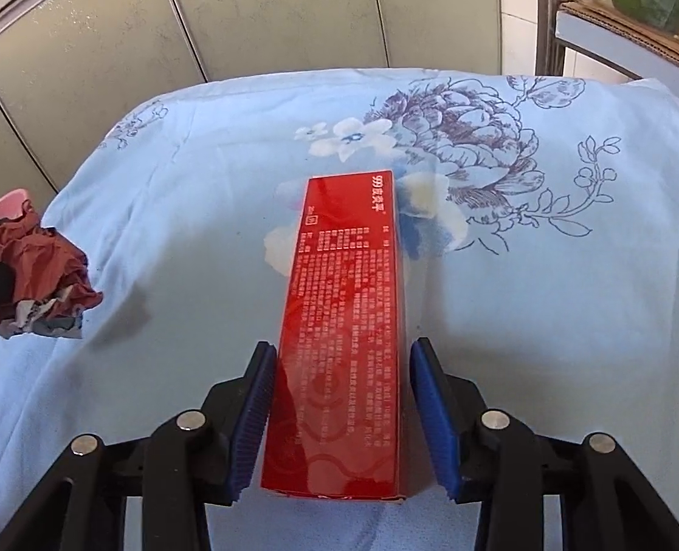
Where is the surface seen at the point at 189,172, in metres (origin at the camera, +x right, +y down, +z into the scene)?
(-0.106, -0.072, 0.243)

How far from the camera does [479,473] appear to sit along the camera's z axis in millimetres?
66

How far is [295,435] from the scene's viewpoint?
0.10 metres

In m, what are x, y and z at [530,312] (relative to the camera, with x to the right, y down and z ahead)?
(0.076, 0.016, 0.136)

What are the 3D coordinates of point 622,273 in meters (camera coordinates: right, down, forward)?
(0.127, 0.001, 0.133)

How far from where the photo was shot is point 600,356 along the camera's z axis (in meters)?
0.12

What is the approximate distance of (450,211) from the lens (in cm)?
17.5

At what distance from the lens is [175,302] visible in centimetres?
17.5

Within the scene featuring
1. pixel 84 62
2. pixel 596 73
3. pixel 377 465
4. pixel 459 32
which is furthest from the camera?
pixel 459 32

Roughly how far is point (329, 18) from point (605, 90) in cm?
63.9

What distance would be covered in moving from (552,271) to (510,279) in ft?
0.07

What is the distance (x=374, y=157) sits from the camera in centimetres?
20.9

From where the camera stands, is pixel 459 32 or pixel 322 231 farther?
pixel 459 32

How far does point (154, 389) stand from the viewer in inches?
5.81

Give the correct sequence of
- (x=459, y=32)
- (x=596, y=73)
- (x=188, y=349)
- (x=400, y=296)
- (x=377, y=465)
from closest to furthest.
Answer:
(x=377, y=465) < (x=400, y=296) < (x=188, y=349) < (x=596, y=73) < (x=459, y=32)

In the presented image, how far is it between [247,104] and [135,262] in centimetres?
15.5

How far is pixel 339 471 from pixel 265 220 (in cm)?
13.8

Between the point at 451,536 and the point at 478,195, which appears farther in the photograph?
the point at 478,195

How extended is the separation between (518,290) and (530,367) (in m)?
0.03

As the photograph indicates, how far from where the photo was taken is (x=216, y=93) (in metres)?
0.29

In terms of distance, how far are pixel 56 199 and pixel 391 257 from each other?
30.3 centimetres

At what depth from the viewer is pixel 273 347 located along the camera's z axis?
0.12 meters

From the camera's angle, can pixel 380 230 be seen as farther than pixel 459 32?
No
